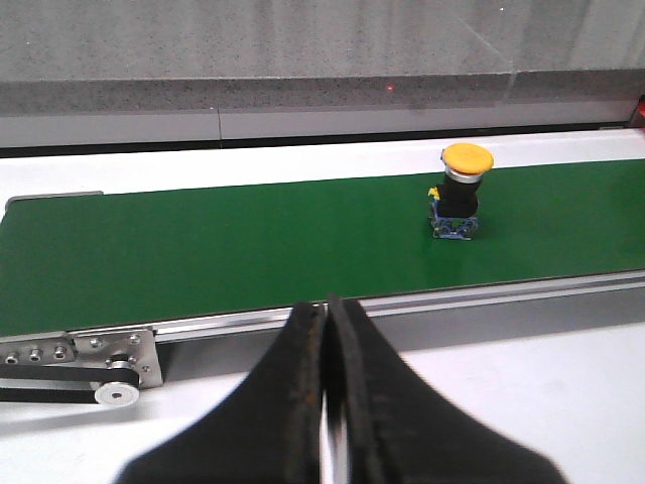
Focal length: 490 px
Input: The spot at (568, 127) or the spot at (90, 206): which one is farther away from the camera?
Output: spot at (568, 127)
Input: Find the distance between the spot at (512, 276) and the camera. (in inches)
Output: 15.1
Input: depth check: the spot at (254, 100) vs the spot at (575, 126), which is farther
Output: spot at (575, 126)
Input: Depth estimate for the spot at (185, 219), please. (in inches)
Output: 16.4
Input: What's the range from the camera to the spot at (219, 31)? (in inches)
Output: 27.1
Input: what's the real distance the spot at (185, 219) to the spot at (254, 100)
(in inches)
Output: 9.2
